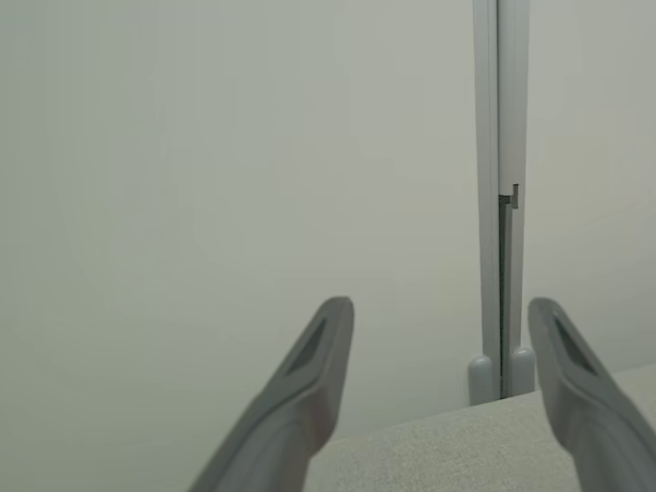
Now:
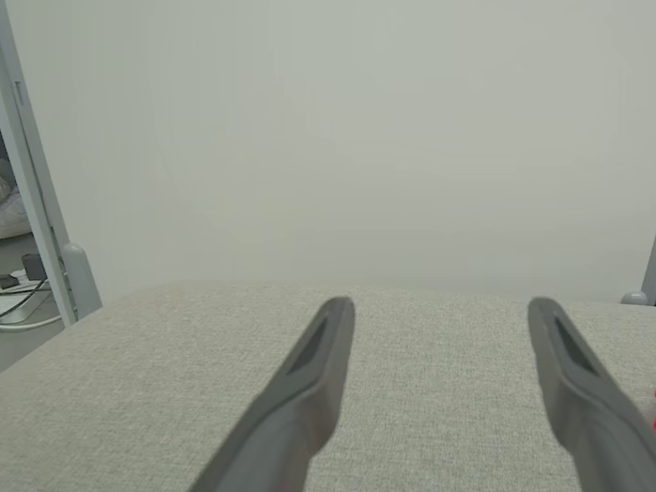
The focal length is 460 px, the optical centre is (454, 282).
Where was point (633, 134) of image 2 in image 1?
[431, 209]
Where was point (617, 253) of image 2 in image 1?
[448, 326]
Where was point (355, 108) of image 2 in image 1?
[96, 242]
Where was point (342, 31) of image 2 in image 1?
[52, 157]
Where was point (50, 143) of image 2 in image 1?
out of view
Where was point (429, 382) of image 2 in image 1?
out of view
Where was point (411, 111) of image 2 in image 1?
[171, 232]
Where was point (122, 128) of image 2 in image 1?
out of view
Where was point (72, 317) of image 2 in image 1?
out of view
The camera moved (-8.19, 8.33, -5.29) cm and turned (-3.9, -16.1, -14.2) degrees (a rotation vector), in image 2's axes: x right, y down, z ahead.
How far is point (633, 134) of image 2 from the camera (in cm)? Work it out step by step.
Same point in image 1: (431, 209)
Lens distortion: small
With the camera's turn undone = (431, 209) rotated by (3.9, 16.1, 14.2) degrees = (585, 187)
Disparity in y = 187 - 134 = 53 px
Pixels from centre = 187 - 282 = -95 px
Depth = (focal length * move down - pixels from centre * move ahead) / disparity = (460 * 8.33 - (-95) * (-5.29)) / 53 = (3831.8 - 502.55) / 53 = 3329.25 / 53 = 62.8 cm
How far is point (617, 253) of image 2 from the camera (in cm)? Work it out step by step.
Same point in image 1: (448, 326)
Lens distortion: small
With the camera's turn undone = (448, 326) rotated by (3.9, 16.1, 14.2) degrees = (571, 309)
Disparity in y = 309 - 253 = 56 px
Pixels from centre = 309 - 282 = 27 px
Depth = (focal length * move down - pixels from centre * move ahead) / disparity = (460 * 8.33 - 27 * (-5.29)) / 56 = (3831.8 - (-142.83)) / 56 = 3974.63 / 56 = 71.0 cm
